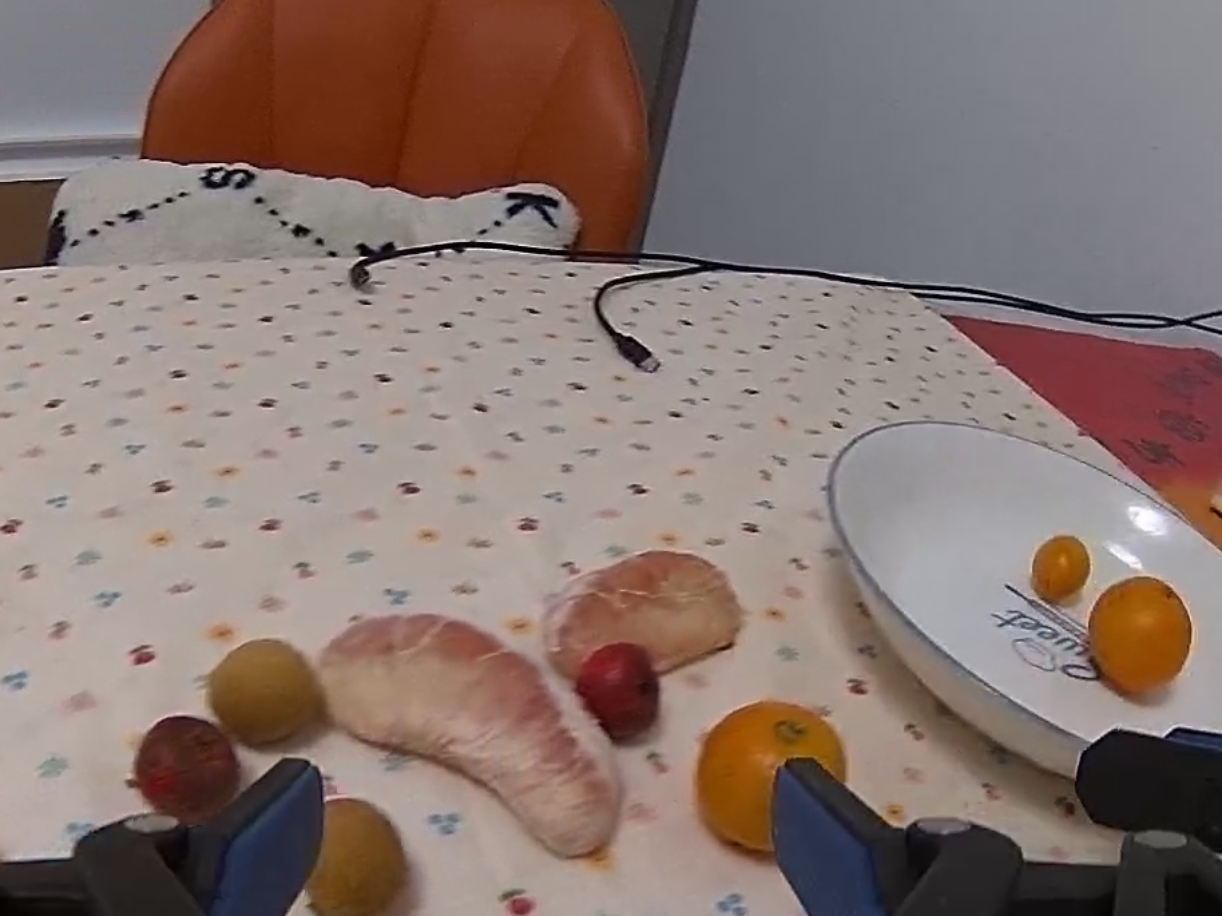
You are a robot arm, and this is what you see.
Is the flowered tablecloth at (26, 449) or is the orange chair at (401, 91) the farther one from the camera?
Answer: The orange chair.
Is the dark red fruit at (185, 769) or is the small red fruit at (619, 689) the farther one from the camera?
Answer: The small red fruit.
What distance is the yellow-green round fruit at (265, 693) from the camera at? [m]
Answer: 0.240 m.
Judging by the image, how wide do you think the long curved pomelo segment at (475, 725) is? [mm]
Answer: 37 mm.
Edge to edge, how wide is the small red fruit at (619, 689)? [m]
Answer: 0.022 m.
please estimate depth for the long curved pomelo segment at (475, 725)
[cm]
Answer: 25.0 cm.
